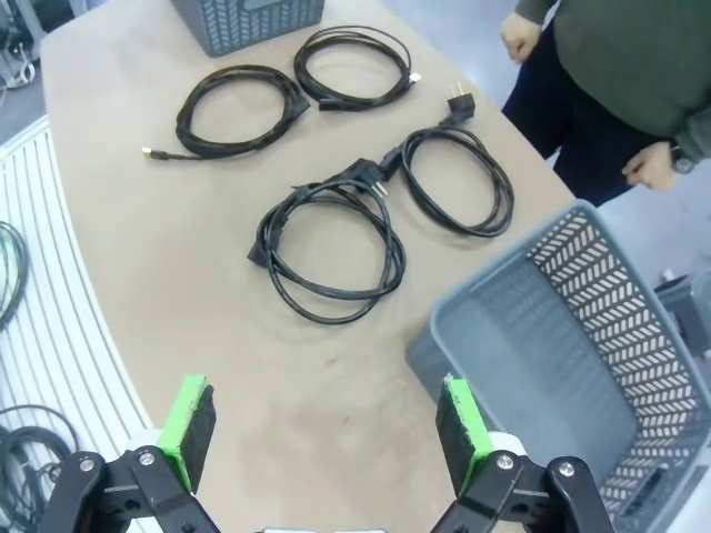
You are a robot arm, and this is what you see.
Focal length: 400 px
the point at x=314, y=90 depth estimate	51.1 cm.
range offset the point at x=693, y=300 behind the point at x=654, y=312	72.3 cm.
proximity winner the point at x=291, y=146 vs the point at x=701, y=198	The point at x=291, y=146.
camera-to-point at x=52, y=86 distance	49.9 cm.
the point at x=619, y=39 depth from viewpoint	45.2 cm.
the point at x=654, y=312 distance from the point at x=314, y=90	49.6 cm.
straight-line distance the point at x=619, y=39 to the point at x=701, y=198	203.6 cm.
